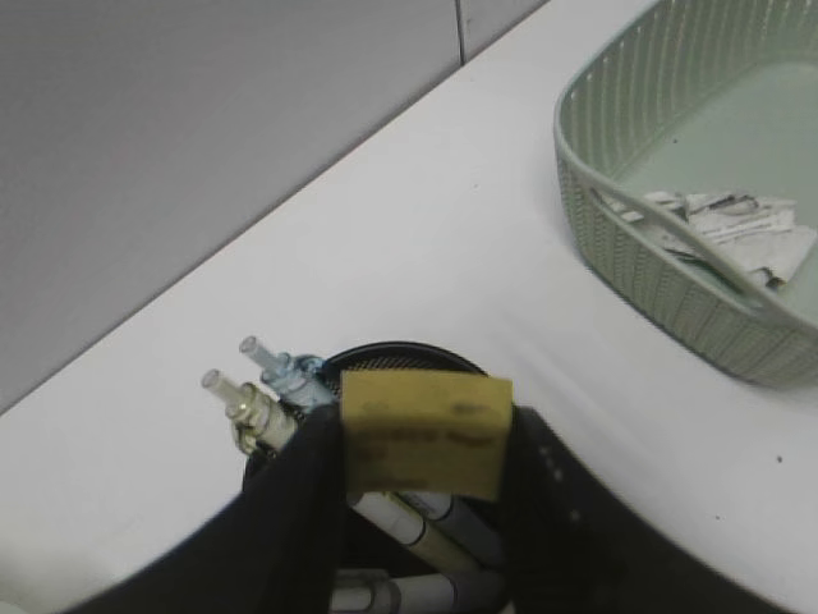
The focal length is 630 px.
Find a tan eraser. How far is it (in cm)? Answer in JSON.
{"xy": [428, 409], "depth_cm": 11.1}
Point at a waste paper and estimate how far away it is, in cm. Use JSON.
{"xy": [729, 224], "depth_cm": 27.7}
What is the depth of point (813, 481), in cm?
24.2
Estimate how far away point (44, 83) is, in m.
0.230
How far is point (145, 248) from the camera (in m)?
0.310
